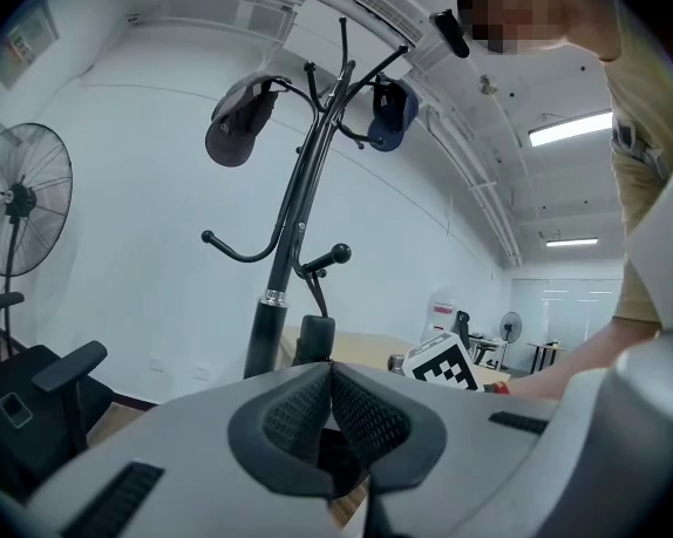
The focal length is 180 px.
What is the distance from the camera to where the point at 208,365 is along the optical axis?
2.806ft

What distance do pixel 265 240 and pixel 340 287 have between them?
641 mm

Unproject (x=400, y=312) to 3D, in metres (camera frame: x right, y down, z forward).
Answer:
(0.647, 0.435, 1.709)

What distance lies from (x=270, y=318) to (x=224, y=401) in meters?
0.205

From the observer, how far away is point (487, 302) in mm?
3319

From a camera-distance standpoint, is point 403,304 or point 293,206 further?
point 403,304

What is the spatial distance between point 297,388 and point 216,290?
1.076m

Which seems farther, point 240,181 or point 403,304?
point 403,304

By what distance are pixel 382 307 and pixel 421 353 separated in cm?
149.0

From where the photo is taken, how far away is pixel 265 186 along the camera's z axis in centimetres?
106.9

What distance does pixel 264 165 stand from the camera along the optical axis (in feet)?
3.492

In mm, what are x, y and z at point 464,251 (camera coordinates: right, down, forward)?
(2126, -308, 2595)

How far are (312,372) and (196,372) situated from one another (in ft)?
4.099

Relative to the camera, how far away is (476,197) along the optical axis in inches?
88.73

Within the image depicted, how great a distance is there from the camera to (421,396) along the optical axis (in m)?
0.064

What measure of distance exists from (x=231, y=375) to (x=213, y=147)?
3.986 feet

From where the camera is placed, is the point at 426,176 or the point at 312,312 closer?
the point at 312,312

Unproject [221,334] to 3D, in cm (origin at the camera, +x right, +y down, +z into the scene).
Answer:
(-69.3, 39.1, 90.8)

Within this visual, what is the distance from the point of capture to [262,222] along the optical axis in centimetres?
105.4

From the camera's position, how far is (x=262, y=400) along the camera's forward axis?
0.198 ft

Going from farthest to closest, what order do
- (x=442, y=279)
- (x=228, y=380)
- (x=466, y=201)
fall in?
1. (x=466, y=201)
2. (x=442, y=279)
3. (x=228, y=380)

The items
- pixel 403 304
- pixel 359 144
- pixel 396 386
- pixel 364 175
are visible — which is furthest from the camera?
pixel 403 304

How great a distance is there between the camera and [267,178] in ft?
3.532
